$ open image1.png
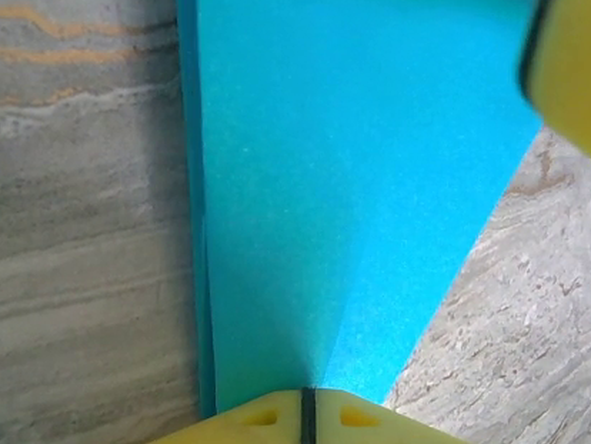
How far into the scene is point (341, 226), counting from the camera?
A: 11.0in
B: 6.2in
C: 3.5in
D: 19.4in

C

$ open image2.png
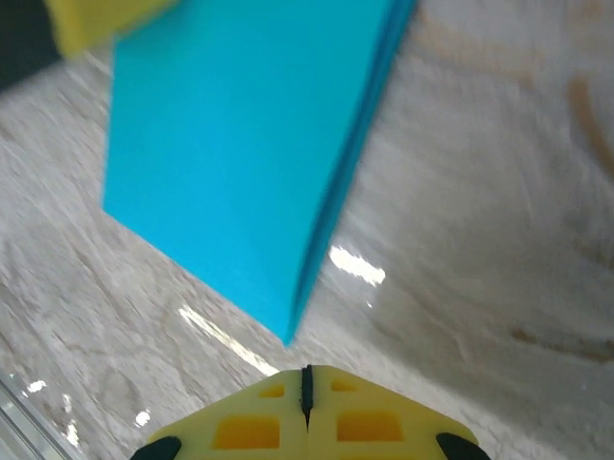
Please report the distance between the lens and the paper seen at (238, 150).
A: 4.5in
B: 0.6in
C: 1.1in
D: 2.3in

A

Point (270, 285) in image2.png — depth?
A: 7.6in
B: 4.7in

B

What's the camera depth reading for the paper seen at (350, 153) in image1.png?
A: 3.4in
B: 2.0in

A

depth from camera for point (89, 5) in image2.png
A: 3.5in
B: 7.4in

A

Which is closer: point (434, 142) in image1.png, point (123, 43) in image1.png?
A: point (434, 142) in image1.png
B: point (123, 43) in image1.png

B

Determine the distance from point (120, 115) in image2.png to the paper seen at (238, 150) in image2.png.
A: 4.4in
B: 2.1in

B

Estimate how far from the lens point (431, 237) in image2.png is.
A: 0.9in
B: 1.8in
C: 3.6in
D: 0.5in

C

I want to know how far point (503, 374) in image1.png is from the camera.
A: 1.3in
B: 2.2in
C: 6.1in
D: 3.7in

C

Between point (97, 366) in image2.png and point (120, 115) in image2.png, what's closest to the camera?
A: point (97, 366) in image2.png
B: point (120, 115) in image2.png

B

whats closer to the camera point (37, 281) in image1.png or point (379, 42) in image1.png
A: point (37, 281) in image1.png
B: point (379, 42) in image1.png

A

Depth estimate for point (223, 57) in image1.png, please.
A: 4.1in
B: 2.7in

B

